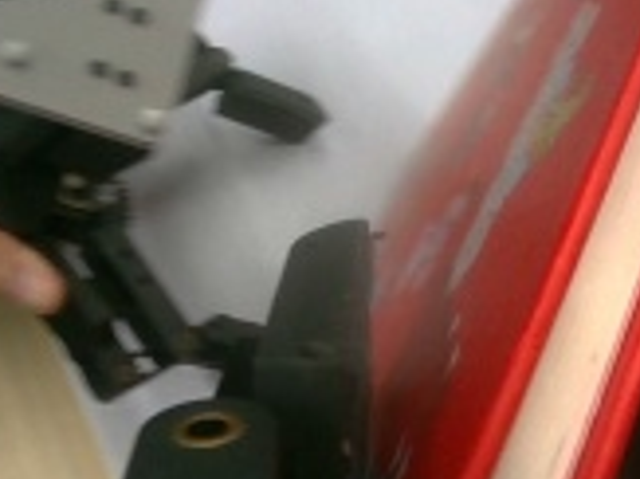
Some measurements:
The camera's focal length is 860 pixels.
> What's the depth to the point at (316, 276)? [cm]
9.2 cm
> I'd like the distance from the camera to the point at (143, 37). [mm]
234 mm
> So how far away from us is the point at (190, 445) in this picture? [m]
0.070 m
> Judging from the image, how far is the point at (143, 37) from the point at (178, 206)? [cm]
12.8 cm
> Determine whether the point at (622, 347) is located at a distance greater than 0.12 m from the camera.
No
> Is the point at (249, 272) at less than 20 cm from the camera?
No
